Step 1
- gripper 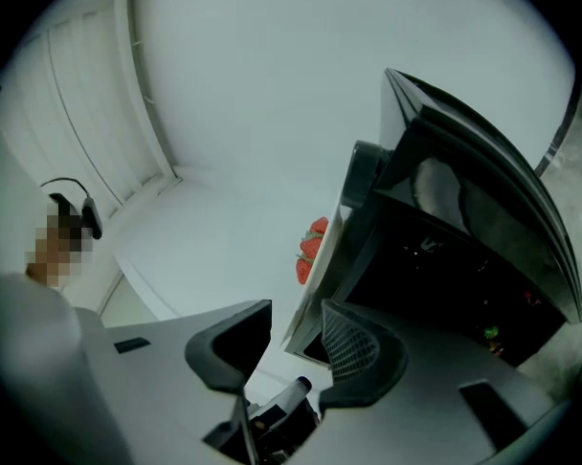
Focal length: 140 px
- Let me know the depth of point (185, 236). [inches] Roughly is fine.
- 38 inches
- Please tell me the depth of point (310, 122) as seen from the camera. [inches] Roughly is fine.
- 24 inches
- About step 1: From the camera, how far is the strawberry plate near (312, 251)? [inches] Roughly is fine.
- 7 inches
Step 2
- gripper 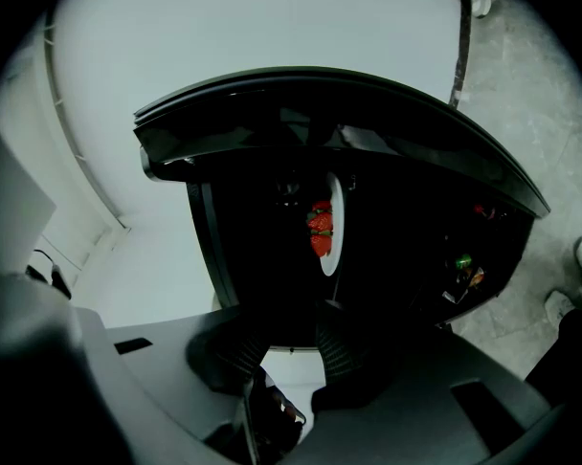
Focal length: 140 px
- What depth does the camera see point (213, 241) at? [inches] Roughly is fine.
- 6 inches
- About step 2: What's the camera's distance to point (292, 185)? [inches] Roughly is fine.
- 6 inches
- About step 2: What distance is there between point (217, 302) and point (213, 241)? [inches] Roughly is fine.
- 5 inches
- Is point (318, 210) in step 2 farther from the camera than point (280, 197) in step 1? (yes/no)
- No
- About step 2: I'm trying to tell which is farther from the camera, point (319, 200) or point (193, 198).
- Point (319, 200)
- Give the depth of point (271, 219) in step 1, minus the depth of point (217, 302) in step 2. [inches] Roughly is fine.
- 32 inches
